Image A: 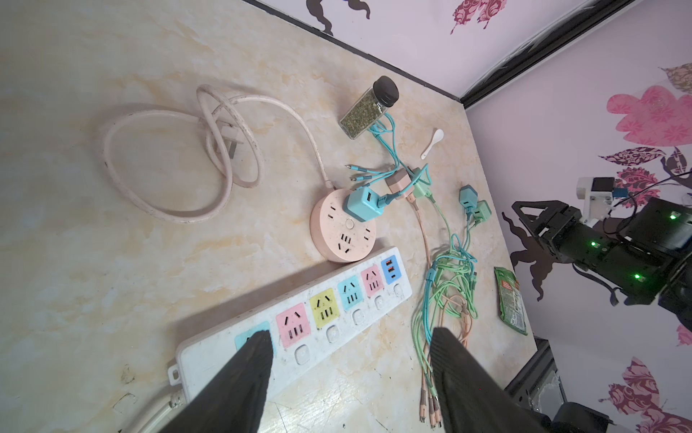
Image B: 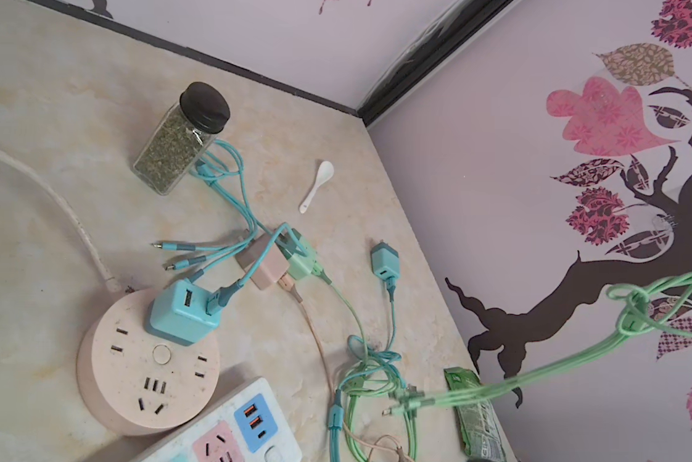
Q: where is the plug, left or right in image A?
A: right
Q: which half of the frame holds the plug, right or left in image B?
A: left
